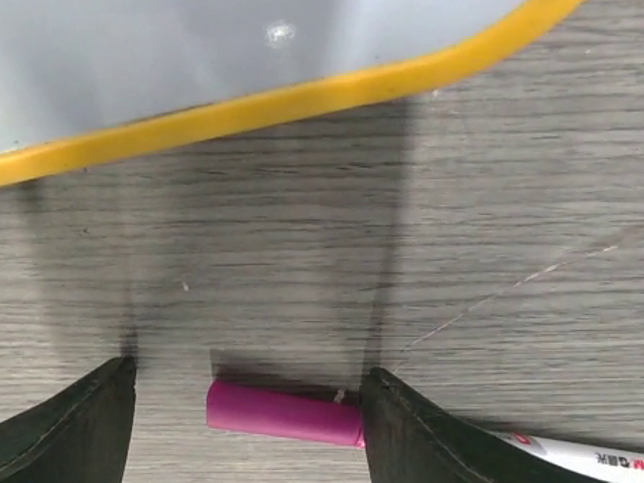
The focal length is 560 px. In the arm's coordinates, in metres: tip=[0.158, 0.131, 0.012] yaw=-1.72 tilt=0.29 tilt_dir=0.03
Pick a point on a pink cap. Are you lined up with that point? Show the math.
Pink cap: at (245, 410)
Going straight down, the gripper lands at: (246, 371)
Offset right in the picture ≈ 0.000 m
Offset up in the picture ≈ -0.008 m
Picture right, in the arm's axes = (cos(yaw), sin(yaw)) = (cos(-1.72), sin(-1.72)) = (-0.149, -0.989)
Picture up, in the arm's axes = (-sin(yaw), cos(yaw)) = (0.989, -0.149)
Move = offset right × picture right + offset up × picture up = 0.000 × (-0.149, -0.989) + (-0.008) × (0.989, -0.149) = (-0.008, 0.001) m
New position = tip + move = (0.158, 0.131) + (-0.008, 0.001) = (0.150, 0.132) m
Length of the move = √((-0.008)² + 0.001²) = 0.008 m
Lined up (within 0.02 m)? 0.008 < 0.02, so yes
